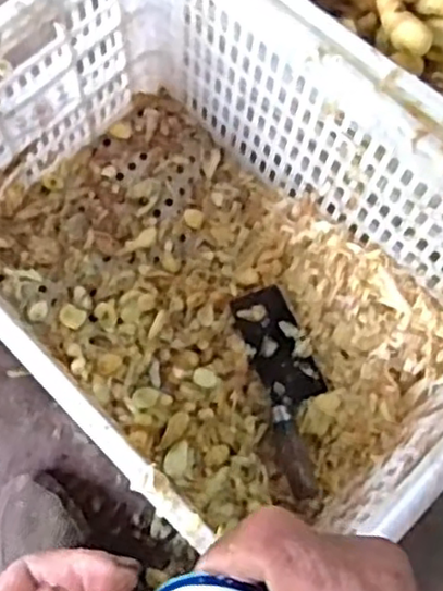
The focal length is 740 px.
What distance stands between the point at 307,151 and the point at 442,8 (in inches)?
7.46

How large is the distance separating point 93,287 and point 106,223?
0.081m

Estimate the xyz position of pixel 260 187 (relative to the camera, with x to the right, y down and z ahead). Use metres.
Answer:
(0.047, -0.130, 0.883)

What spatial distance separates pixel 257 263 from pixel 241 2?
29.0 centimetres

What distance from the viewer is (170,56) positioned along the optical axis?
0.841m

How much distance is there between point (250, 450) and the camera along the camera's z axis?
78.9 cm

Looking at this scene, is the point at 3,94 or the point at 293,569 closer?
the point at 293,569

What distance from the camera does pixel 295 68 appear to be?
665 mm

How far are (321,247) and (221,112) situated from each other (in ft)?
0.636

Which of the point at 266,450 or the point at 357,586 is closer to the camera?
the point at 357,586

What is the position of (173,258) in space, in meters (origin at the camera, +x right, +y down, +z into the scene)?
(-0.056, -0.043, 0.855)

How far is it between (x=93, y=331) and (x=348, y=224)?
1.001 feet

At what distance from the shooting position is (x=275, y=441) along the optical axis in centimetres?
78.4

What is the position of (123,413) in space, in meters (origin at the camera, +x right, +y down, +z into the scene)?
(-0.106, 0.126, 0.798)

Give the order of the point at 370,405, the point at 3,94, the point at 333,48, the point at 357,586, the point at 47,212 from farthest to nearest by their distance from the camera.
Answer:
the point at 47,212, the point at 370,405, the point at 3,94, the point at 333,48, the point at 357,586

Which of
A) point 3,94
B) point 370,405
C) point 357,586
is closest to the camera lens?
point 357,586

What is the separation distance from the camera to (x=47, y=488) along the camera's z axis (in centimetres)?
75.5

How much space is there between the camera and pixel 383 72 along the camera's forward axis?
0.628 meters

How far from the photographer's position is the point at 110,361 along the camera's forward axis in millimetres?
808

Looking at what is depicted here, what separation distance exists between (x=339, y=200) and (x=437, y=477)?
342 mm

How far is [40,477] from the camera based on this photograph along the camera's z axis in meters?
0.763

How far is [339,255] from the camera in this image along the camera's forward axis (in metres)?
0.809
